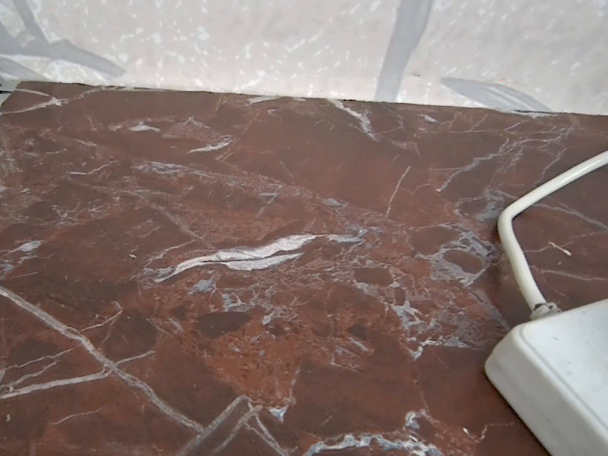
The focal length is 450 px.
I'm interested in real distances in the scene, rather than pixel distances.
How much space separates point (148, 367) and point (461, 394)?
0.142m

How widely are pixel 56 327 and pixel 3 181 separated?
0.135 metres

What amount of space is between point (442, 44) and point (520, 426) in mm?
313

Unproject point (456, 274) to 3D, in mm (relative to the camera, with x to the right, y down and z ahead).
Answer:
(79, 26, 281)

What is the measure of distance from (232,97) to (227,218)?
153 mm

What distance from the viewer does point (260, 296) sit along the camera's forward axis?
0.240 meters

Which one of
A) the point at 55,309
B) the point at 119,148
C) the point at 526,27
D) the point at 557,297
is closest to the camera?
the point at 55,309

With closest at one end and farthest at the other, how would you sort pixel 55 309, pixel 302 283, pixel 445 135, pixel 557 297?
pixel 55 309 < pixel 302 283 < pixel 557 297 < pixel 445 135

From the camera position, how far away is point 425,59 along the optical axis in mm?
446

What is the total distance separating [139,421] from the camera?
175 millimetres

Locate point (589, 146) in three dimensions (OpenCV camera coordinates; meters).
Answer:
(0.194, -0.050, 0.403)

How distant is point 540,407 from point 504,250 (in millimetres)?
109

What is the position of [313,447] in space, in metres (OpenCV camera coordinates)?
(0.003, 0.085, 0.186)

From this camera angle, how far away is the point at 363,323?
24.1cm

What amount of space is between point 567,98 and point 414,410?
1.174 ft

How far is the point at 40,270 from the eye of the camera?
222 millimetres

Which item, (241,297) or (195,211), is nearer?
(241,297)

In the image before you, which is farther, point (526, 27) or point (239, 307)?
point (526, 27)

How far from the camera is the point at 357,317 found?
24.3 cm

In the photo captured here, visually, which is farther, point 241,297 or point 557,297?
point 557,297

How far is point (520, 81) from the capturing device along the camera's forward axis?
464 millimetres

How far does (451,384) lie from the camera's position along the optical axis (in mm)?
225

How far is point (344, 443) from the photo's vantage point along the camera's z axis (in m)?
0.191
